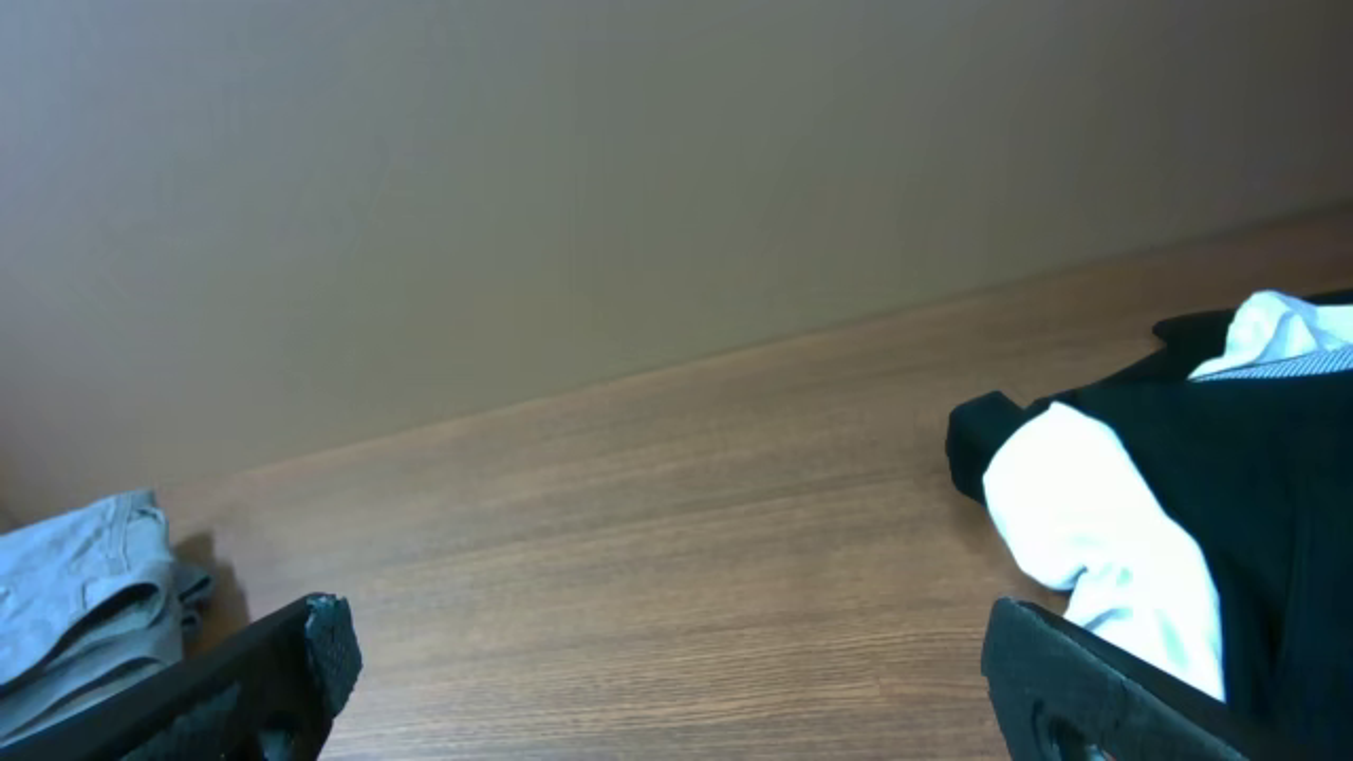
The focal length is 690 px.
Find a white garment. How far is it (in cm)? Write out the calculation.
Position in the image: (1096, 542)
Edge pixels: (1070, 601), (1175, 523)
Span in the image = sqrt((1175 - 1070)^2 + (601 - 523)^2) = 131 px
Actual span: about 5.3 cm
Distance from the camera = focal length * actual span / span in the image = 690 * 5.3 / 131 = 27.9 cm
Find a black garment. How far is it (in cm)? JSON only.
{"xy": [1237, 444], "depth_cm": 32.0}
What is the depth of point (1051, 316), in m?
0.511
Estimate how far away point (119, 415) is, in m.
0.757
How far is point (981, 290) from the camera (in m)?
0.580
